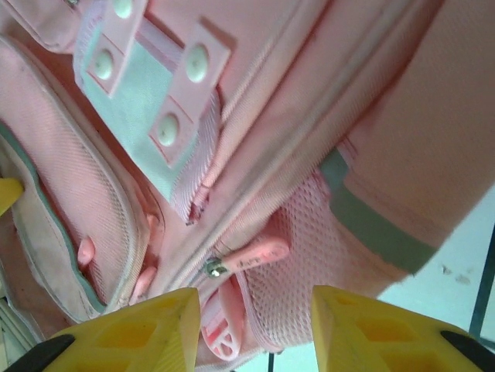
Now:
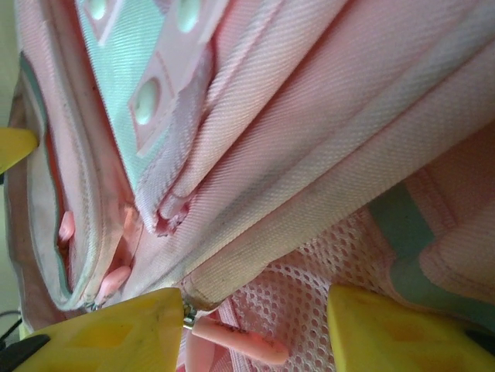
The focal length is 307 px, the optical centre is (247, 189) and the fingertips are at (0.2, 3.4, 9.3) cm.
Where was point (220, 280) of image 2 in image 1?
[243, 233]
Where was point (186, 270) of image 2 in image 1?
[217, 236]
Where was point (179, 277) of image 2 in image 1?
[213, 243]
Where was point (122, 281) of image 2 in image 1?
[151, 279]
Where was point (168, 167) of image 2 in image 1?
[201, 166]
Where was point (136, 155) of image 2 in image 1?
[166, 167]
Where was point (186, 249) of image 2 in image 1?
[215, 220]
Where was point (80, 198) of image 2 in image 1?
[113, 215]
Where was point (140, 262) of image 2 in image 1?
[169, 253]
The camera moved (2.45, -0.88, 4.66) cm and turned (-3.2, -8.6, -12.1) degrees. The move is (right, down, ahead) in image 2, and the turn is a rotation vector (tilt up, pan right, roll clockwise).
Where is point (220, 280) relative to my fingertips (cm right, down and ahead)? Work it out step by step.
Match in image 1: (243, 233)
Lens distortion: small
Corrected for the turn = (243, 233) rotated by (3.2, 8.6, 12.1) degrees = (282, 219)
Parallax in x = 282 - 220 = 62 px
Pixels from centre = 282 - 247 = 35 px
Depth = (focal length * move right - pixels from centre * move ahead) / parallax = (307 * 2.45 - 35 * 4.66) / 62 = (752.15 - 163.1) / 62 = 589.05 / 62 = 9.5 cm
Right of the camera = (x - centre x) * depth / focal length = (220 - 247) * 9.5 / 307 = -0.8 cm
Down from the camera = (y - centre y) * depth / focal length = (280 - 189) * 9.5 / 307 = 2.8 cm
Offset = (right, down, depth) - fingertips = (-0.8, 2.8, 9.5) - (0.2, 3.4, 9.3) = (-1.0, -0.6, 0.2) cm
Between the fingers? yes
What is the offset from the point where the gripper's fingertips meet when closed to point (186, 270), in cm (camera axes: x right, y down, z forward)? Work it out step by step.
Match in image 1: (217, 236)
Lens distortion: small
Corrected for the turn = (217, 236) rotated by (3.2, 8.6, 12.1) degrees = (256, 216)
Parallax in x = 256 - 186 = 70 px
Pixels from centre = 256 - 247 = 9 px
Depth = (focal length * move right - pixels from centre * move ahead) / parallax = (307 * 2.45 - 9 * 4.66) / 70 = (752.15 - 41.94) / 70 = 710.21 / 70 = 10.1 cm
Right of the camera = (x - centre x) * depth / focal length = (186 - 247) * 10.1 / 307 = -2.0 cm
Down from the camera = (y - centre y) * depth / focal length = (270 - 189) * 10.1 / 307 = 2.7 cm
Offset = (right, down, depth) - fingertips = (-2.0, 2.7, 10.1) - (0.2, 3.4, 9.3) = (-2.2, -0.7, 0.8) cm
Between the fingers? maybe
